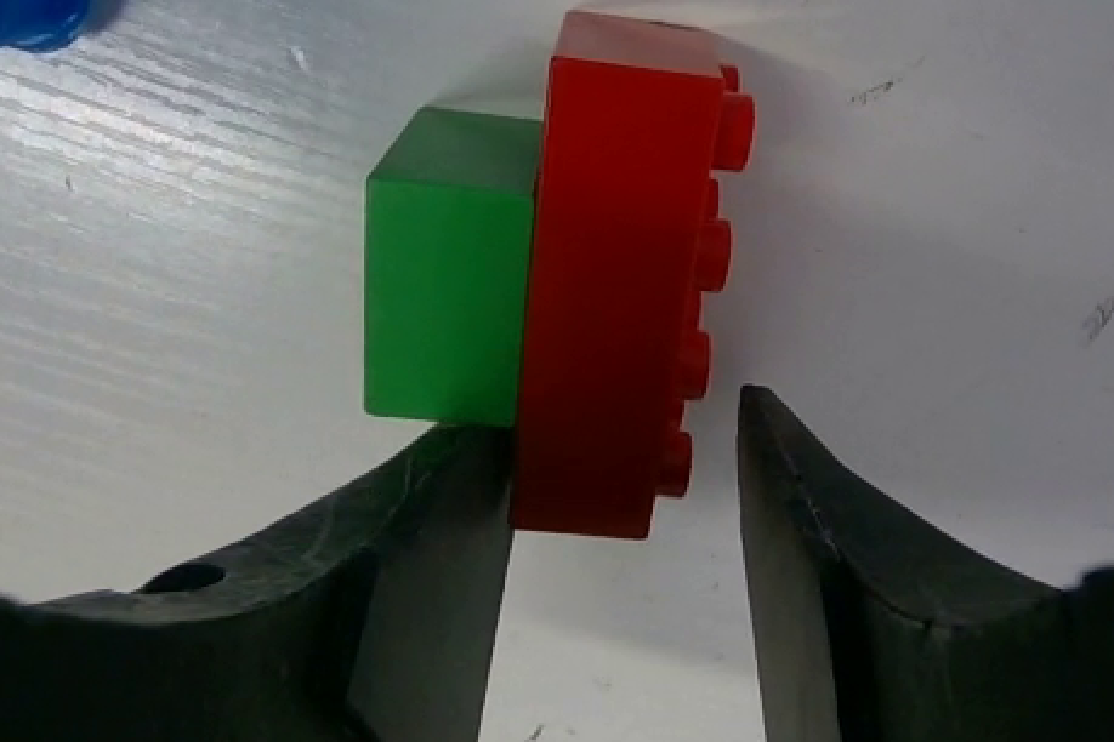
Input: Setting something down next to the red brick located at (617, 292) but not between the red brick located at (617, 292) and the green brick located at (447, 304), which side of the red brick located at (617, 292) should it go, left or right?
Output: right
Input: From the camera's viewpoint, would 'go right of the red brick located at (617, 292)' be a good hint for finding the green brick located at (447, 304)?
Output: no
